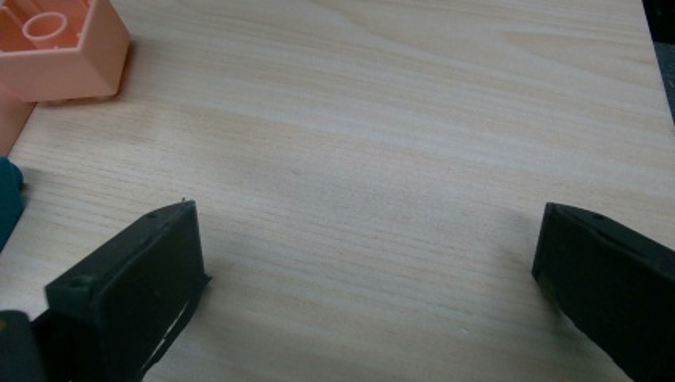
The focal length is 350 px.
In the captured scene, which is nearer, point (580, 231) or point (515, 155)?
point (580, 231)

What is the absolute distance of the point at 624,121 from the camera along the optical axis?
121 mm

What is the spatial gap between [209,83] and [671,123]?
16.7 centimetres

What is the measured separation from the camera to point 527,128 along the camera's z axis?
12.0 cm

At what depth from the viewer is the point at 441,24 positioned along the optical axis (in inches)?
5.71

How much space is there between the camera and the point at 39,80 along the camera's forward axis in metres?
0.112

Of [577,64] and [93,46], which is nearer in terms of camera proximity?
[93,46]

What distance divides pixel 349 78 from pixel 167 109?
0.221 feet

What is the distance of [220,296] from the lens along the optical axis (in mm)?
94

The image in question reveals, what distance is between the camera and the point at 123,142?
11.8cm

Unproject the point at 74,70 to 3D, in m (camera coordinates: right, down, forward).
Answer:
(-0.084, -0.039, 0.110)

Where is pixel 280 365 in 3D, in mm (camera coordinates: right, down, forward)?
(-14, 43, 86)

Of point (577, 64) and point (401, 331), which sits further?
point (577, 64)

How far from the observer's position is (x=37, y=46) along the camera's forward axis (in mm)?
110

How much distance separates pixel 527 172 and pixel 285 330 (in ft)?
0.293

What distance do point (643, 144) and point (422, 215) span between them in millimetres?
83

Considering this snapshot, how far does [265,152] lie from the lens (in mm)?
116
